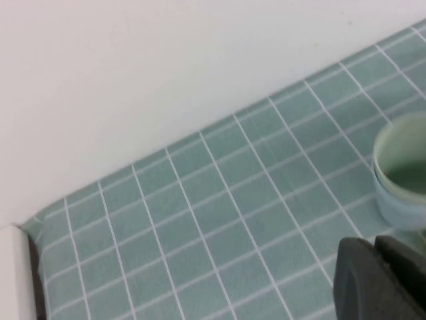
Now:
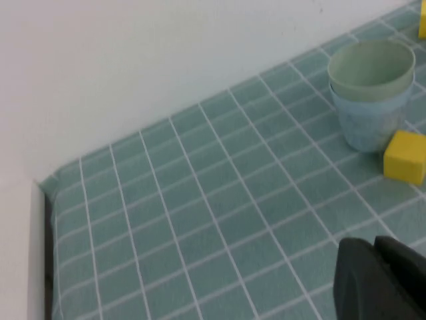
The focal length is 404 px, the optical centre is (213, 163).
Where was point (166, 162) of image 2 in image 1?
[167, 214]
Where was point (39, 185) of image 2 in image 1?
[20, 227]
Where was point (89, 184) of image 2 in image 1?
[79, 236]
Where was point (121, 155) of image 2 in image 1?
[113, 199]
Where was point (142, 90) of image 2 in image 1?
[135, 126]
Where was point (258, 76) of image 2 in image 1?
[269, 99]
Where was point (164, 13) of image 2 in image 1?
[161, 47]
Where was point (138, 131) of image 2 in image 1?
[131, 165]
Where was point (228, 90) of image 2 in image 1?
[234, 116]
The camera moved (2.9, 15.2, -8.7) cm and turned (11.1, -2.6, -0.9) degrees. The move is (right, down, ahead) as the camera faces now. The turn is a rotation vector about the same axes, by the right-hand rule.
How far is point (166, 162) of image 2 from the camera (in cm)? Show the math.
Same point in image 1: (167, 214)
Lens distortion: small
Corrected for the turn = (167, 214) rotated by (-11.1, 2.6, 0.9) degrees = (182, 296)
Parallax in y = 296 - 162 = 134 px
Pixels from centre = 296 - 163 = 133 px
Depth = (focal length * move down - pixels from centre * move ahead) / parallax = (404 * 15.2 - 133 * (-8.7)) / 134 = (6140.8 - (-1157.1)) / 134 = 7297.9 / 134 = 54.5 cm
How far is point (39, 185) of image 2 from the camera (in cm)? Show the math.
Same point in image 1: (20, 227)
Lens distortion: small
Corrected for the turn = (20, 227) rotated by (-11.1, 2.6, 0.9) degrees = (31, 305)
Parallax in y = 305 - 185 = 120 px
Pixels from centre = 305 - 163 = 142 px
Depth = (focal length * move down - pixels from centre * move ahead) / parallax = (404 * 15.2 - 142 * (-8.7)) / 120 = (6140.8 - (-1235.4)) / 120 = 7376.2 / 120 = 61.5 cm
